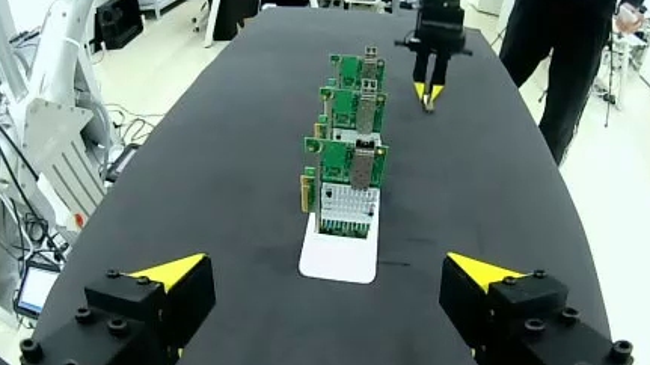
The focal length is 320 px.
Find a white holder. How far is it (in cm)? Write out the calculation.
Position in the image: (331, 257)
Edge pixels: (303, 241), (377, 244)
Size in the image = sqrt((377 - 303)^2 + (244 - 241)^2) = 74 px
Real size ≈ 8.0 cm
Depth = focal length * real size / size in the image = 320 * 8.0 / 74 = 34.6 cm
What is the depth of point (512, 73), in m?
1.182
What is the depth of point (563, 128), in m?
1.063
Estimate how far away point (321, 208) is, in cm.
29.3
